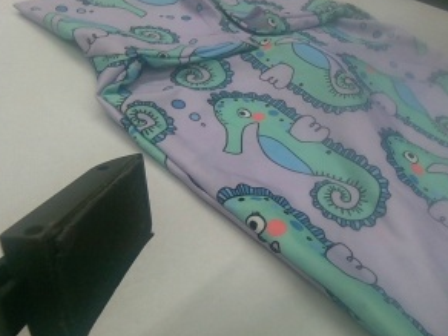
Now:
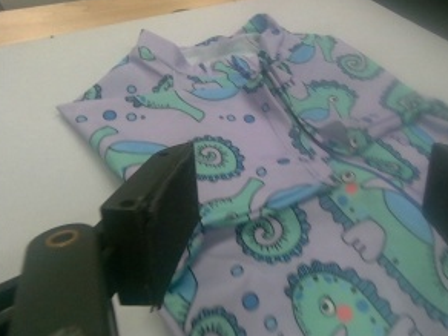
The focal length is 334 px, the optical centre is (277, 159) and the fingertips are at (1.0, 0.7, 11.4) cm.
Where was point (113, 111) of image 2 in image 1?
[65, 6]
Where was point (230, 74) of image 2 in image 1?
out of view
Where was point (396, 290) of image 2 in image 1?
[300, 101]
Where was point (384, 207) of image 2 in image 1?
[292, 54]
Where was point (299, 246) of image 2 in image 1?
[224, 84]
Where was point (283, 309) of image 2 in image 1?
[206, 110]
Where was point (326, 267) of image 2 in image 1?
[245, 95]
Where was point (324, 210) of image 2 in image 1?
[245, 61]
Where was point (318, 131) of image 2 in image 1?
[243, 20]
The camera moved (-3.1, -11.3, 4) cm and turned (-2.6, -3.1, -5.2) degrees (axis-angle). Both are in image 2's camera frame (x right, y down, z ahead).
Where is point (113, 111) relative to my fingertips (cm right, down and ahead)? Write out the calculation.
Match in image 1: (65, 6)
Lens distortion: small
Corrected for the turn = (65, 6) rotated by (2.6, 3.1, 5.2) degrees = (100, -25)
Shift in y = -25 − 111 = -136 px
Pixels from centre = -25 − 159 = -184 px
Depth = (focal length × move down − pixels from centre × move ahead) ÷ shift = (334 × (-11.3) − (-184) × 4) ÷ (-136) = (-3774.2 − (-736)) ÷ (-136) = -3038.2 ÷ (-136) = 22.3 cm
Right of the camera = (x − centre x) × depth ÷ focal length = (113 − 277) × 22.3 ÷ 334 = -10.9 cm
Down from the camera = (y − centre y) × depth ÷ focal length = (111 − 159) × 22.3 ÷ 334 = -3.2 cm
Offset = (right, down, depth) − fingertips = (-10.9, -3.2, 22.3) − (1.0, 0.7, 11.4) = (-11.9, -3.9, 10.9) cm
If I closed now, would that point be between the fingertips? no
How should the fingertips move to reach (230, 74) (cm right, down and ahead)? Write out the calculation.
Match in image 1: out of view, so can't triangulate
Depth ≈ 27.7 cm
Right of the camera = (x − centre x) × depth ÷ focal length = (230 − 277) × 27.7 ÷ 334 = -3.9 cm
Down from the camera = (y − centre y) × depth ÷ focal length = (74 − 159) × 27.7 ÷ 334 = -7.0 cm
Offset = (right, down, depth) − fingertips = (-3.9, -7.0, 27.7) − (1.0, 0.7, 11.4) = (-4.9, -7.7, 16.3) cm
If I closed now, would that point be between the fingertips? no
